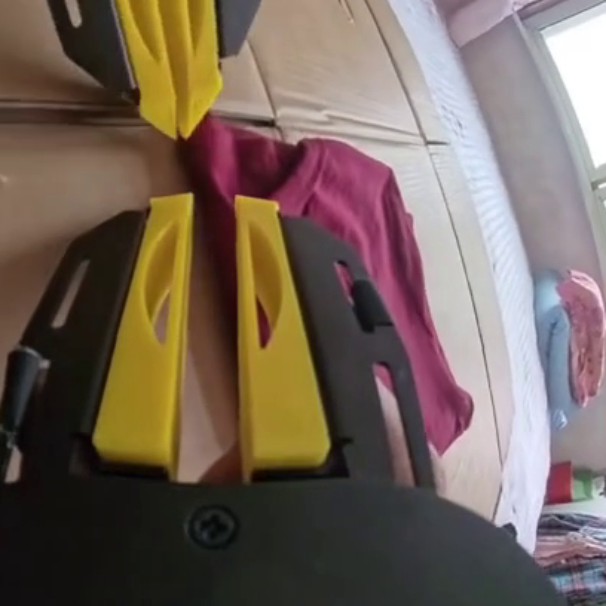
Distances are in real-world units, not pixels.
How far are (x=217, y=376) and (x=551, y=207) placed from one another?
2.433 m

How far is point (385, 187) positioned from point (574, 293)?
1.950 meters

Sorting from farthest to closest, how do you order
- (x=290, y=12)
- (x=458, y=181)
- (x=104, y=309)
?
(x=458, y=181) > (x=290, y=12) > (x=104, y=309)

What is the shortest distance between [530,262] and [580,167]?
587 millimetres

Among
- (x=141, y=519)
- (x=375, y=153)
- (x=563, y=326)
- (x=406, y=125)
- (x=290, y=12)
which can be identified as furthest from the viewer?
(x=563, y=326)

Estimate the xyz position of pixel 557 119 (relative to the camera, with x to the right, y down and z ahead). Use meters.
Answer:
(1.442, -0.891, 1.956)

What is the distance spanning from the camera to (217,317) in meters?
0.208

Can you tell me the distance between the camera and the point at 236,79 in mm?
251

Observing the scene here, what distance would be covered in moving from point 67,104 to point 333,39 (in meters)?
0.397

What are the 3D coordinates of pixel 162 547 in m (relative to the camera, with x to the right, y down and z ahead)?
(-0.016, 0.032, 0.048)

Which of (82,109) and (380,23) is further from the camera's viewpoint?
(380,23)

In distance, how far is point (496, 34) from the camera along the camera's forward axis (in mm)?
1882

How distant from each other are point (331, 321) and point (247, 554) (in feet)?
0.158

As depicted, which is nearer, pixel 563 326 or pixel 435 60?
pixel 435 60

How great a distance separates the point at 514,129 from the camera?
2.046 m

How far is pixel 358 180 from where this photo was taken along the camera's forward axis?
0.293 m

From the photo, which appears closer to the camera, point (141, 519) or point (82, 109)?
point (141, 519)

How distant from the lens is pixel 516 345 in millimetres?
1297

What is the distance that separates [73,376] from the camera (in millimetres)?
67

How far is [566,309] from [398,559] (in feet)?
7.265

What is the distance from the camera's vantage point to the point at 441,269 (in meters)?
0.586

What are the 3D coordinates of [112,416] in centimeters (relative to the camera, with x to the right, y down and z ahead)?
(-3.1, 2.0, 6.5)

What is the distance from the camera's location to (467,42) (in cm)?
190.9
